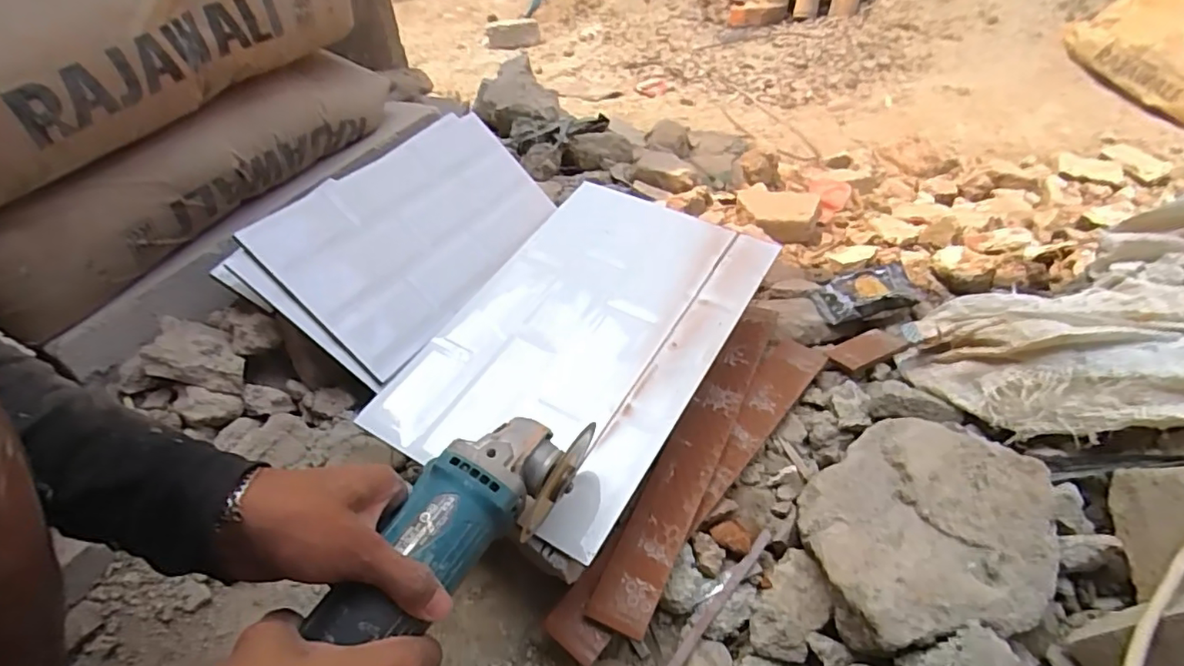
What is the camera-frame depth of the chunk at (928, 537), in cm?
46.7
